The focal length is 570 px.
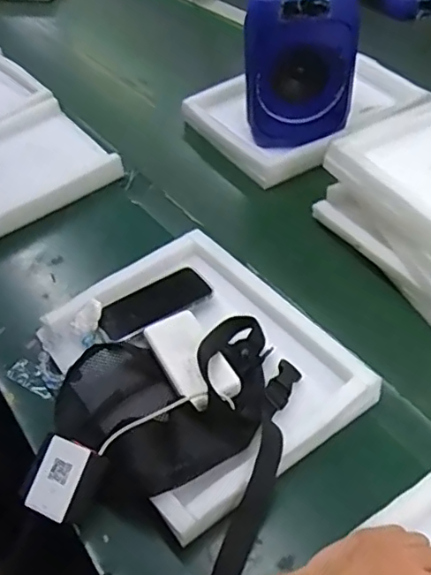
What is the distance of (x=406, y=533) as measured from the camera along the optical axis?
0.534 meters

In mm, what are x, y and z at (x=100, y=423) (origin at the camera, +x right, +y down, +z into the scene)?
(-142, 166, 680)

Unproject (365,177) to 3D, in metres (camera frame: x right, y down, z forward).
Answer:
(0.200, -0.148, 0.811)

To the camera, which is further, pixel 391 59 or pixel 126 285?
pixel 391 59

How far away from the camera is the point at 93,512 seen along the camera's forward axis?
24.09 inches

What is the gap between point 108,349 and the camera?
28.54 inches

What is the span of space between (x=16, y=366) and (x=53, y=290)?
150mm

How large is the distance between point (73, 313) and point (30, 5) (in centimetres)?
148.8

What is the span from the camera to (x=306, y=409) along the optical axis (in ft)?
2.153

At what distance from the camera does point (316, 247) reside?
97.7 cm

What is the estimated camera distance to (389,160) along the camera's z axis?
32.87 inches

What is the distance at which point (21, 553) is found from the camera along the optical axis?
1291 millimetres

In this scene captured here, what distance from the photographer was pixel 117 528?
23.77 inches

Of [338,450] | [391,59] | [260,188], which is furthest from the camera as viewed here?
[391,59]

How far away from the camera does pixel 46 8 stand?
187.9cm

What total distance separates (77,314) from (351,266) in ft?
1.433

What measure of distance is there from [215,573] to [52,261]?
54.1 cm

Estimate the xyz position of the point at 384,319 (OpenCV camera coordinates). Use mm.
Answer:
(248, 49, 885)

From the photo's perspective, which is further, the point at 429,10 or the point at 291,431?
the point at 429,10

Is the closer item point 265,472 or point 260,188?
point 265,472

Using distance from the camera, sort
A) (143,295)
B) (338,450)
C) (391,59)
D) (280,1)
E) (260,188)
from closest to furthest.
(338,450) < (143,295) < (280,1) < (260,188) < (391,59)

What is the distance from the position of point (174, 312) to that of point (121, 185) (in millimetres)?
360

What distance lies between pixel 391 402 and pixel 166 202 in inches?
19.81
